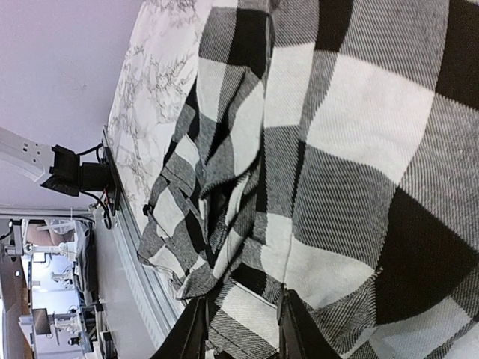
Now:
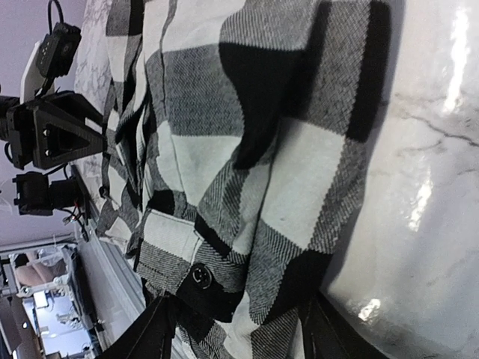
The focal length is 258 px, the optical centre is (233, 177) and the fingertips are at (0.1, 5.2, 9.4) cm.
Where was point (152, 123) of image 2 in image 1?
[258, 199]
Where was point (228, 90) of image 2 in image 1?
[376, 222]
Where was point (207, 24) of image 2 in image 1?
[381, 143]
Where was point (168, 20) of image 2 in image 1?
[314, 95]
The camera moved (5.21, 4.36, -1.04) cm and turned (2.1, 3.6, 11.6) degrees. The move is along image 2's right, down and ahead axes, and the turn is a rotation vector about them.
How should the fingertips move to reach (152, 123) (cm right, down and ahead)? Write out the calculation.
In image 1: (258, 199)
Lens distortion: small
With the camera's turn undone = (258, 199) rotated by (-2.1, -3.6, -11.6) degrees = (247, 205)
Shift in x = 247 - 152 = 95 px
Pixels from centre = 247 - 233 = 14 px
Depth = (focal length * move right - pixels from centre * move ahead) / shift = (258 * 5.21 - 14 * (-1.04)) / 95 = (1344.18 - (-14.56)) / 95 = 1358.74 / 95 = 14.3 cm
Right of the camera ≈ -4.7 cm
Down from the camera ≈ -3.1 cm
Offset = (right, down, depth) - fingertips = (-4.7, -3.1, 14.3) - (0.1, 5.2, 9.4) = (-4.8, -8.3, 4.9) cm
Would the fingertips close on that exact spot? no
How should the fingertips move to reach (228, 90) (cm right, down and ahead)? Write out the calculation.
In image 1: (376, 222)
Lens distortion: too large to triangulate
Depth by eye ≈ 9.6 cm
Right of the camera = (x - centre x) * depth / focal length = (228 - 233) * 9.6 / 258 = -0.2 cm
Down from the camera = (y - centre y) * depth / focal length = (90 - 177) * 9.6 / 258 = -3.2 cm
Offset = (right, down, depth) - fingertips = (-0.2, -3.2, 9.6) - (0.1, 5.2, 9.4) = (-0.3, -8.4, 0.2) cm
Would the fingertips close on that exact spot? no
